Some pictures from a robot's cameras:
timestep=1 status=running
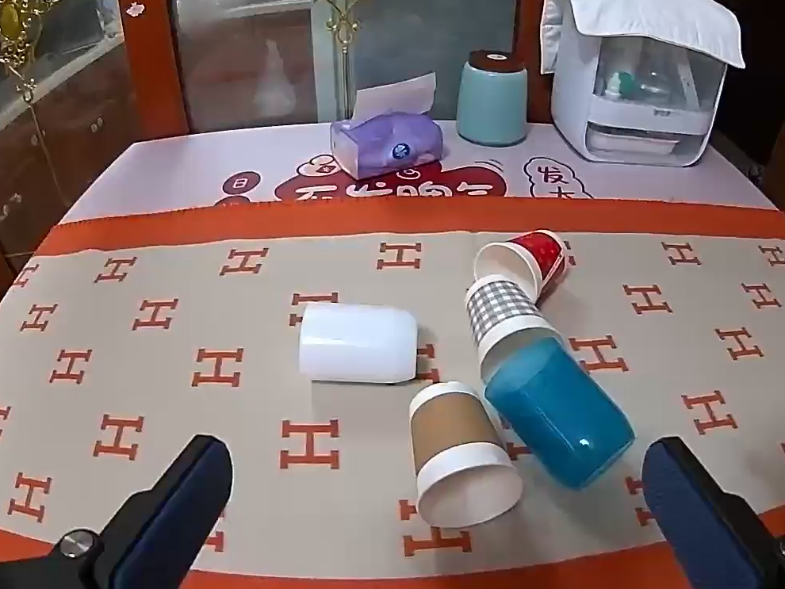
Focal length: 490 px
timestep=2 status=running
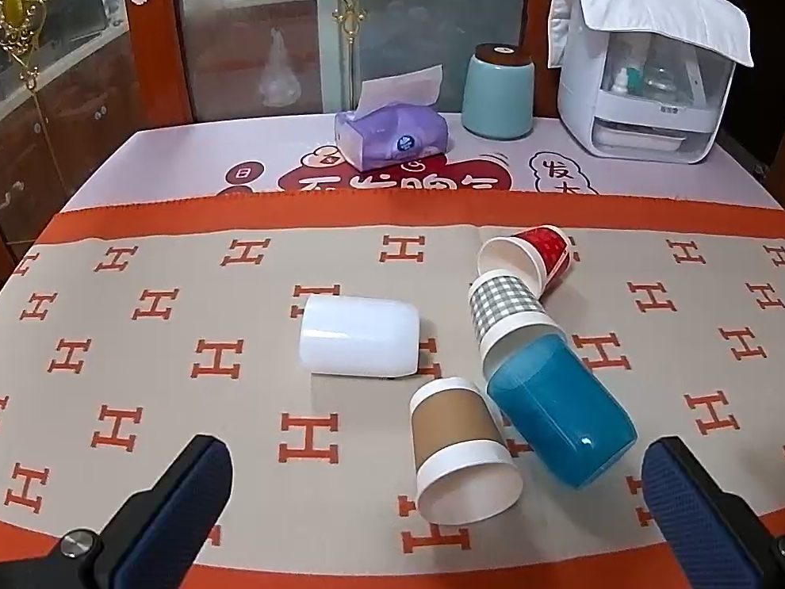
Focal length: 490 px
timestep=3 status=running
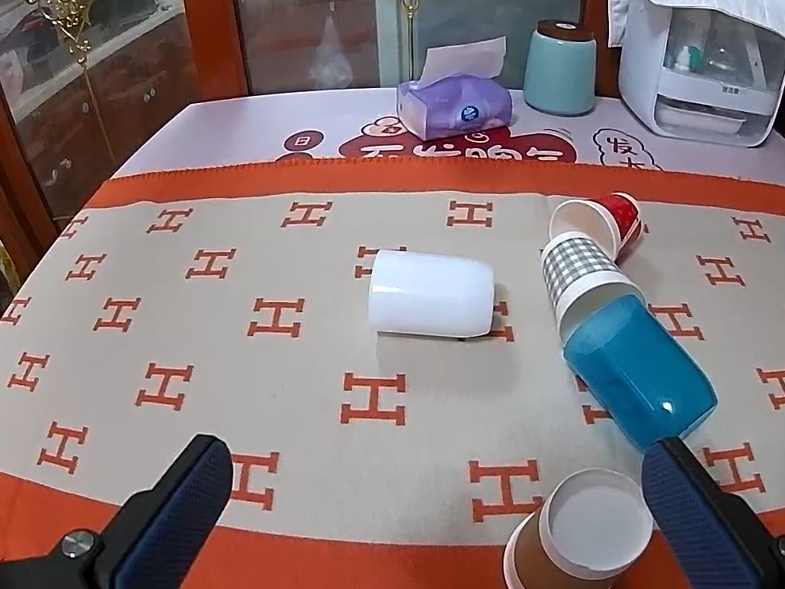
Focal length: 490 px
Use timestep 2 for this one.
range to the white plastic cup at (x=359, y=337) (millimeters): 370
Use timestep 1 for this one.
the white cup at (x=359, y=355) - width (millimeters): 63
